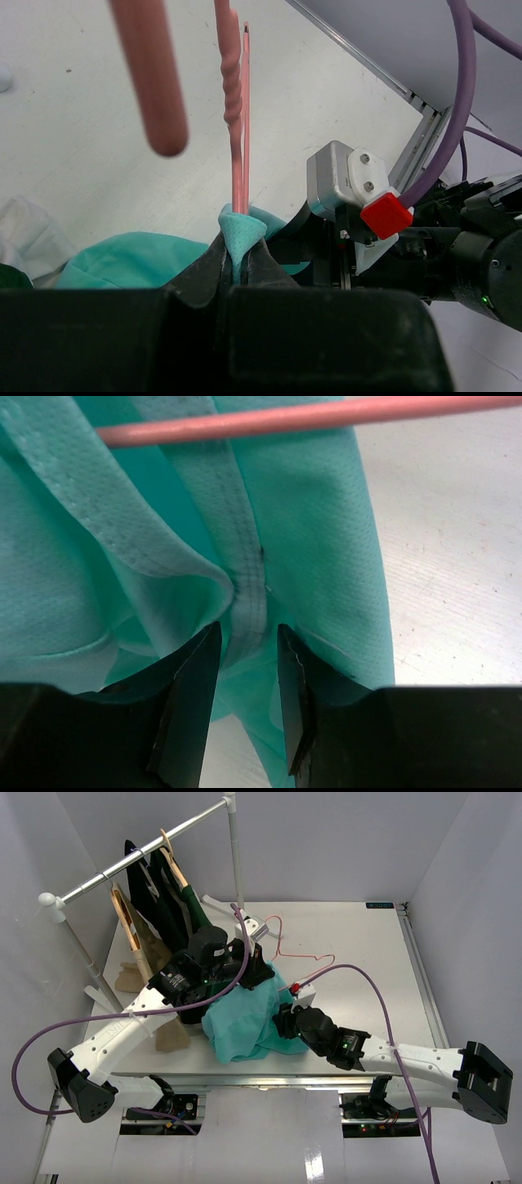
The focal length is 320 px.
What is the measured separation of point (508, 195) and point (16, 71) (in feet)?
1.894

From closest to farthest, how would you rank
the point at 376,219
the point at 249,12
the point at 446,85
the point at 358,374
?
the point at 358,374
the point at 376,219
the point at 249,12
the point at 446,85

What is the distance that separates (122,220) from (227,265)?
1.171 ft

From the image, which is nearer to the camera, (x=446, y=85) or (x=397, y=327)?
(x=397, y=327)

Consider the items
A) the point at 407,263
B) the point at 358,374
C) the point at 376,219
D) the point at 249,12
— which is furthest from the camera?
the point at 249,12

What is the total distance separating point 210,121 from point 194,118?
0.025 meters

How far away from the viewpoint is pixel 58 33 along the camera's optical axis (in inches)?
18.40

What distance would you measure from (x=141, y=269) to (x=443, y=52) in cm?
64.0

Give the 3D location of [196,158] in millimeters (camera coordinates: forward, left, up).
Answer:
(472, 85, 59)

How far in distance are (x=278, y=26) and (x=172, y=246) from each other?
1.461 feet

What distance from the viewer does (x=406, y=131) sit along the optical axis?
1.968ft

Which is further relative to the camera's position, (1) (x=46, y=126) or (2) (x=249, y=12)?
(2) (x=249, y=12)

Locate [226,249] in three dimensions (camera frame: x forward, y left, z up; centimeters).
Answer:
(11.3, 1.0, -1.8)

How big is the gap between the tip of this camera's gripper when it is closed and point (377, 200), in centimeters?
7.2

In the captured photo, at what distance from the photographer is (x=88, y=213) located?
1.344ft

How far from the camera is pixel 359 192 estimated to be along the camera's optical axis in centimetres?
16.9

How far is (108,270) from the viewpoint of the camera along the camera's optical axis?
393mm

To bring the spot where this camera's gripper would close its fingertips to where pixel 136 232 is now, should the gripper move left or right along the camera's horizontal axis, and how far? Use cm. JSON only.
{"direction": "left", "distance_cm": 15.0}

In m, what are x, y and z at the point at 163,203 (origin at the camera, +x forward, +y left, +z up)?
(0.440, 0.126, -0.005)

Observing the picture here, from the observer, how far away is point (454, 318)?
1.705 ft

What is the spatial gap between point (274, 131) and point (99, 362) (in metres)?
0.508

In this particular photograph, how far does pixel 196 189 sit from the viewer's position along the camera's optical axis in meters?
0.458

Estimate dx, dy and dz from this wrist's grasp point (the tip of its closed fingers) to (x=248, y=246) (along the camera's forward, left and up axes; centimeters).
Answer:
(-3.5, -0.3, 0.0)

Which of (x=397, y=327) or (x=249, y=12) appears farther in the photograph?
(x=249, y=12)

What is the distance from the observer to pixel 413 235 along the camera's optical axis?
23.0 centimetres

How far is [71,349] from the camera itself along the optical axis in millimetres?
31

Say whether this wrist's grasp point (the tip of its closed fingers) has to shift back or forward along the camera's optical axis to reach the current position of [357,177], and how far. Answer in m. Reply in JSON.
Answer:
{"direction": "forward", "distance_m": 0.023}
